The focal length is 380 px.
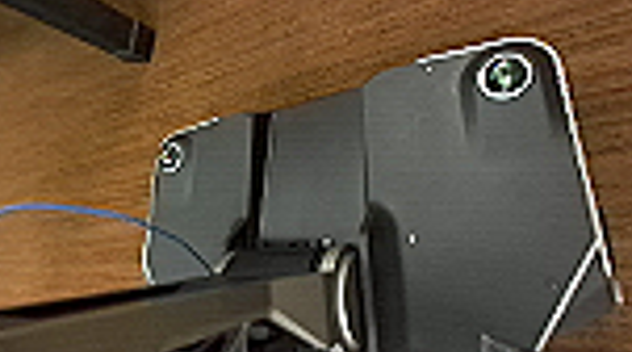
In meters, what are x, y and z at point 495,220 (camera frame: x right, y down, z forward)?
(0.195, 0.048, 0.416)

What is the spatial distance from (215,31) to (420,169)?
649mm

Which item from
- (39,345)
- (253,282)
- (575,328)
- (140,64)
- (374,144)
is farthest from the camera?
(140,64)

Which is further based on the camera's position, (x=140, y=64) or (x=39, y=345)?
(x=140, y=64)

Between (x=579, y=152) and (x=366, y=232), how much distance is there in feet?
0.760

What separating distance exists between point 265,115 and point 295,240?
0.746 ft

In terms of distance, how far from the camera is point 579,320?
36.8cm

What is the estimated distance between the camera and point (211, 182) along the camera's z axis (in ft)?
2.051

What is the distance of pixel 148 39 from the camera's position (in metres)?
1.035

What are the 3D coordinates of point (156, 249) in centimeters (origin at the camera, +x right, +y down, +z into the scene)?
(-27.9, 12.9, 65.5)

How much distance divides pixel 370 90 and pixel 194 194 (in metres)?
0.338

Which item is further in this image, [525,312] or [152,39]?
[152,39]

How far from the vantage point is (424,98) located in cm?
47.8

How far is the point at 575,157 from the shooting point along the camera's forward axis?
1.292 ft

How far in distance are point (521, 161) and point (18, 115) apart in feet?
4.899

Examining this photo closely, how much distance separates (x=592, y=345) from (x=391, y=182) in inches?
12.86

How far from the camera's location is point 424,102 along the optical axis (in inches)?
18.76

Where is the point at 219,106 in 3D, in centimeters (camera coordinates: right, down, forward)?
(-20.2, -14.5, 79.1)

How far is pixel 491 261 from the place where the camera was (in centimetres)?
40.9

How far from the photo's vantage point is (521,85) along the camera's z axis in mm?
427

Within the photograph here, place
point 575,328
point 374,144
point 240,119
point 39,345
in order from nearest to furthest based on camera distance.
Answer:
point 39,345 < point 575,328 < point 374,144 < point 240,119

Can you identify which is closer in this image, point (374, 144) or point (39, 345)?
point (39, 345)

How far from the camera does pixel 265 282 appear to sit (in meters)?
0.311
